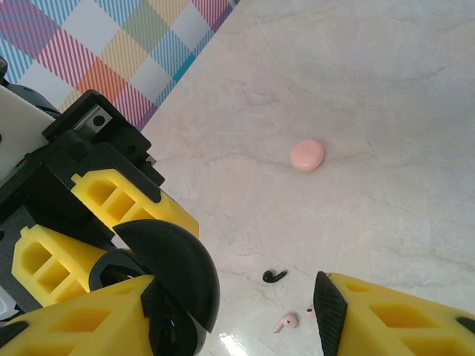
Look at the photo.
To reach the pink puck, which way would the lid need to slide across the image, right or left?
right
Considering only the image's vertical axis, to reach the lid, which way does the pink puck need to move?
down
In terms of distance from the camera, is the pink puck closer or farther than the lid?
farther
